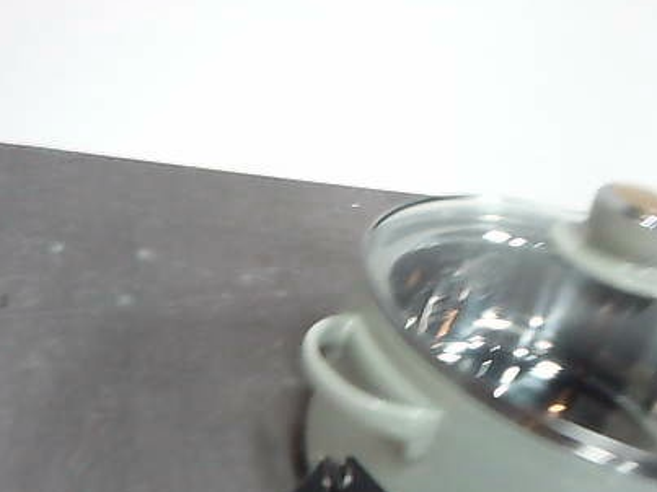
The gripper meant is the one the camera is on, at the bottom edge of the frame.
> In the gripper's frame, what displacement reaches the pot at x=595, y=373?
Right 15.6 centimeters, down 10.9 centimeters and forward 29.9 centimeters
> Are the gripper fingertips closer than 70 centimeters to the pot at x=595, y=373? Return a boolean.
True
